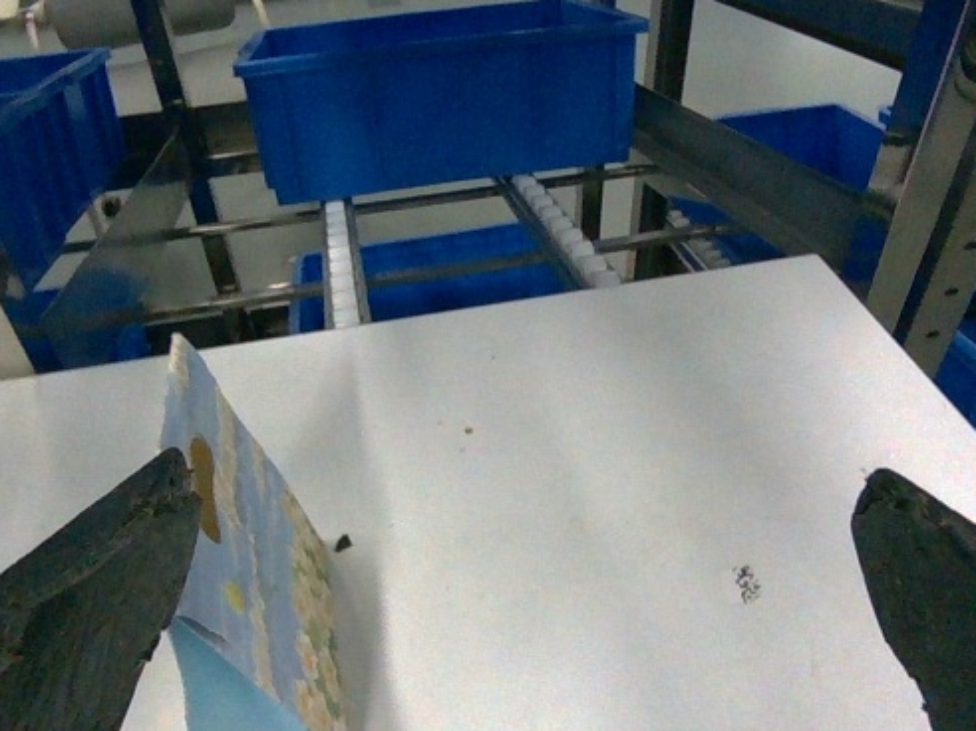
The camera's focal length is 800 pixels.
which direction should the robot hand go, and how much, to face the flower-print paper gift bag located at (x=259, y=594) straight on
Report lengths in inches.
Move the gripper 3.1 inches left and 6.1 inches down.
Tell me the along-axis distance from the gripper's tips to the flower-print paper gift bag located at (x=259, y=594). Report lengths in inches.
4.2 inches or so.
